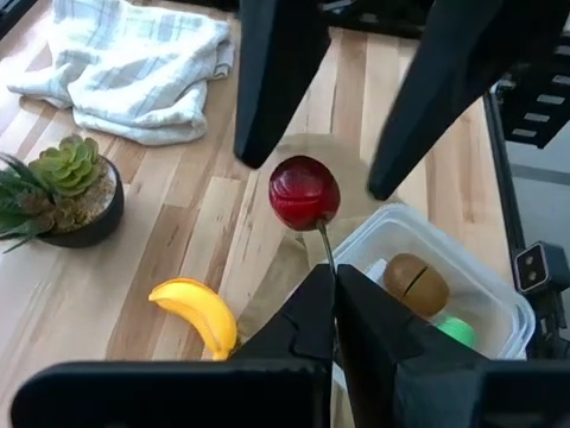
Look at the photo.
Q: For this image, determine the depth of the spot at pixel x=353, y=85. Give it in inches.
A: 22.9
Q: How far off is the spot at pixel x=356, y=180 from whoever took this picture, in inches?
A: 18.7
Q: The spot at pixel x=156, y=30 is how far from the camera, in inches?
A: 22.3
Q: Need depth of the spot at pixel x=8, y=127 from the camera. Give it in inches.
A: 19.7
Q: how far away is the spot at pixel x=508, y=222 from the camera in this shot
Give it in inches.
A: 18.1
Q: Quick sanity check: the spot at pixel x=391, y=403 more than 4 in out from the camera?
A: No.
